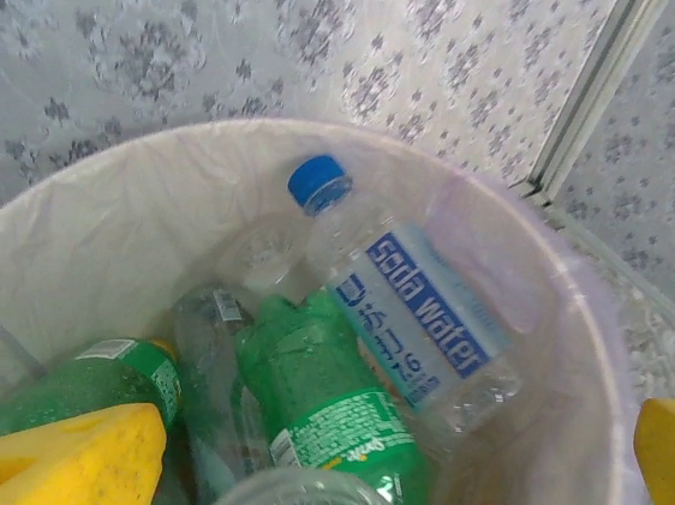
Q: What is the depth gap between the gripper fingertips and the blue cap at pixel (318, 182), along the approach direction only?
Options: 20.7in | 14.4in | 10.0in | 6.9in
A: 6.9in
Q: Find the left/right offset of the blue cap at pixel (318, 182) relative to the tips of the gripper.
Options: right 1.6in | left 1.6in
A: left 1.6in
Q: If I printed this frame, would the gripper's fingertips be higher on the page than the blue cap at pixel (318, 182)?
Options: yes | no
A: no
